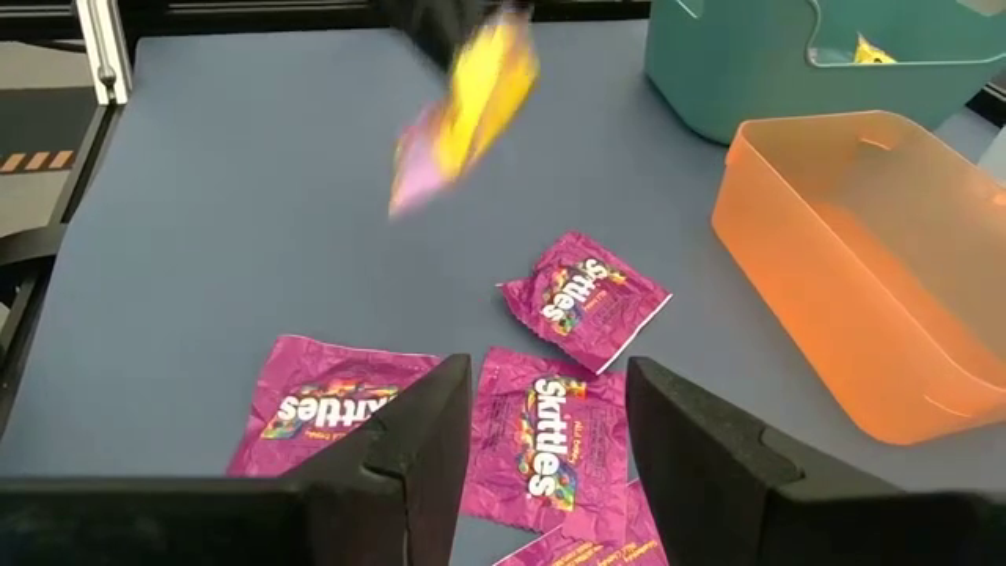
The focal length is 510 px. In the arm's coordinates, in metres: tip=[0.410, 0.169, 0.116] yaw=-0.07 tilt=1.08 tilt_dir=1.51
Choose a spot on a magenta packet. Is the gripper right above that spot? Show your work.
Magenta packet: at (585, 304)
Going straight down, the gripper lands at: (533, 535)
Gap right in the image: about 0.030 m
Gap up in the image: about 0.114 m
Image right, in the arm's axes = (cos(yaw), sin(yaw)) = (cos(-0.07), sin(-0.07)) = (0.998, -0.070)
Image up, in the arm's axes = (-sin(yaw), cos(yaw)) = (0.070, 0.998)
Move = gap right * image right + gap up * image up = 0.030 * (0.998, -0.070) + 0.114 * (0.070, 0.998) = (0.038, 0.112) m
Goal = tip + move = (0.410, 0.169) + (0.038, 0.112) = (0.448, 0.281) m
Length of the move = sqrt(0.038^2 + 0.112^2) = 0.118 m
Lined up (within 0.02 m)? 0.118 >= 0.02, so no
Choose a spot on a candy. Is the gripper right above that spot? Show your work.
Candy: at (546, 455)
Going straight down, the gripper lands at: (533, 535)
Gap right in the image: about 0.006 m
Gap up in the image: about 0.032 m
Image right, in the arm's axes = (cos(yaw), sin(yaw)) = (cos(-0.07), sin(-0.07)) = (0.998, -0.070)
Image up, in the arm's axes = (-sin(yaw), cos(yaw)) = (0.070, 0.998)
Move = gap right * image right + gap up * image up = 0.006 * (0.998, -0.070) + 0.032 * (0.070, 0.998) = (0.008, 0.032) m
Goal = tip + move = (0.410, 0.169) + (0.008, 0.032) = (0.418, 0.201) m
Length of the move = sqrt(0.008^2 + 0.032^2) = 0.033 m
Lined up (within 0.02 m)? 0.033 >= 0.02, so no
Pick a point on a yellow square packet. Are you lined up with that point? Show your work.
Yellow square packet: at (456, 128)
Going straight down, the gripper lands at: (533, 535)
Gap right in the image: about -0.028 m
Gap up in the image: about 0.092 m
Image right, in the arm's axes = (cos(yaw), sin(yaw)) = (cos(-0.07), sin(-0.07)) = (0.998, -0.070)
Image up, in the arm's axes = (-sin(yaw), cos(yaw)) = (0.070, 0.998)
Move = gap right * image right + gap up * image up = -0.028 * (0.998, -0.070) + 0.092 * (0.070, 0.998) = (-0.022, 0.094) m
Goal = tip + move = (0.410, 0.169) + (-0.022, 0.094) = (0.388, 0.263) m
Length of the move = sqrt((-0.022)^2 + 0.094^2) = 0.097 m
Lined up (within 0.02 m)? 0.097 >= 0.02, so no
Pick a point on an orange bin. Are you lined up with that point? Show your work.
Orange bin: at (860, 214)
Going straight down, the gripper lands at: (533, 535)
Gap right in the image: about 0.227 m
Gap up in the image: about 0.205 m
Image right, in the arm's axes = (cos(yaw), sin(yaw)) = (cos(-0.07), sin(-0.07)) = (0.998, -0.070)
Image up, in the arm's axes = (-sin(yaw), cos(yaw)) = (0.070, 0.998)
Move = gap right * image right + gap up * image up = 0.227 * (0.998, -0.070) + 0.205 * (0.070, 0.998) = (0.241, 0.189) m
Goal = tip + move = (0.410, 0.169) + (0.241, 0.189) = (0.651, 0.358) m
Length of the move = sqrt(0.241^2 + 0.189^2) = 0.306 m
Lined up (within 0.02 m)? 0.306 >= 0.02, so no
